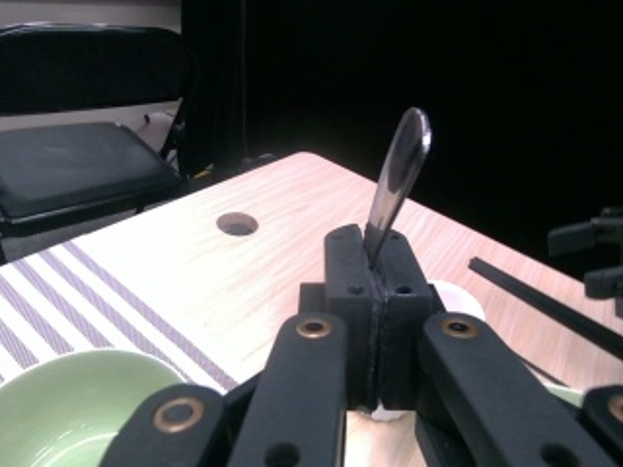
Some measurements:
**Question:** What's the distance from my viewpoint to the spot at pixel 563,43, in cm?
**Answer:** Approximately 85.4 cm.

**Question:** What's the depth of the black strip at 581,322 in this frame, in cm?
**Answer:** 47.5 cm from the camera.

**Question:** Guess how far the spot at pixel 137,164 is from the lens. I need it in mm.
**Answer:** Estimated at 1045 mm.

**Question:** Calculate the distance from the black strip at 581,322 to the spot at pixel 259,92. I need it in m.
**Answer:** Just about 1.302 m.

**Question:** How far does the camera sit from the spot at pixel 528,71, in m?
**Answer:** Somewhere near 0.916 m.

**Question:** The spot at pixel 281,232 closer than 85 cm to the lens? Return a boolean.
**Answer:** true

